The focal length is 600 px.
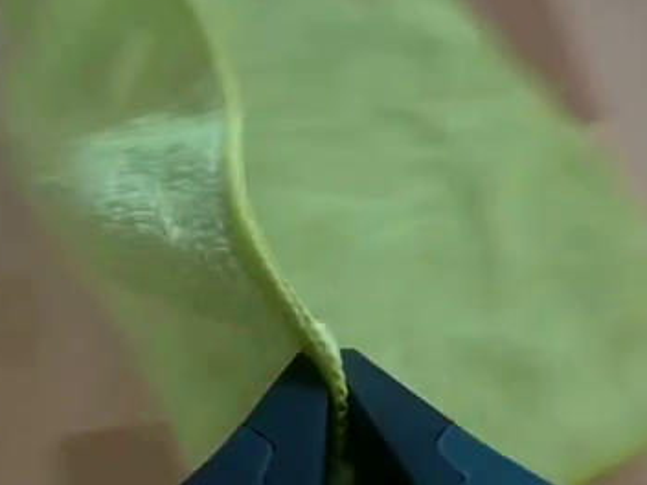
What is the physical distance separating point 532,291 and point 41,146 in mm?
206

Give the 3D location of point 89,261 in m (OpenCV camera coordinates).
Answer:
(-0.091, 0.008, 0.225)

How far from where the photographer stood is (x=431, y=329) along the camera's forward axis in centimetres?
20.8

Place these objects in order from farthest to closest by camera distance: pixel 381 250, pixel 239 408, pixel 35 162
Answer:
1. pixel 35 162
2. pixel 381 250
3. pixel 239 408

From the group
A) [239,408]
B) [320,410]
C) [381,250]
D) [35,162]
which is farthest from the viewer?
[35,162]

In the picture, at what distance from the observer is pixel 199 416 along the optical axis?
19.8cm

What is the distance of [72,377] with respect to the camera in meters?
0.206

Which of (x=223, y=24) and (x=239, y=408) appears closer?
(x=239, y=408)

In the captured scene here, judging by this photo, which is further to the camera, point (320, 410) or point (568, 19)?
point (568, 19)

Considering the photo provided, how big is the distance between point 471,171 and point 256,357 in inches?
4.27

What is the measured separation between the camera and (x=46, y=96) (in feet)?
0.857

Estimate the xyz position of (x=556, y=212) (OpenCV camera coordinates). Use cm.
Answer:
(8.5, -1.1, 22.7)

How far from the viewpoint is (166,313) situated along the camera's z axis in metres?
0.213

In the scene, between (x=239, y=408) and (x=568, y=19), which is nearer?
(x=239, y=408)

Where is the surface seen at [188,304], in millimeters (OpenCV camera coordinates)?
(-49, 22, 211)

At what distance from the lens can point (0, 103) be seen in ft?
0.859

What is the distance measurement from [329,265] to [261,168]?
5.0 cm

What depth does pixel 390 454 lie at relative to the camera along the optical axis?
0.220ft

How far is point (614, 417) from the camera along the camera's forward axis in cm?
19.4

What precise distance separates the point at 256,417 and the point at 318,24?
228 mm

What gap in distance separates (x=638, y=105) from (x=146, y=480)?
23.2cm

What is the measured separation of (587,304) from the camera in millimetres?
211

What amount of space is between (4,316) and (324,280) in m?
0.123
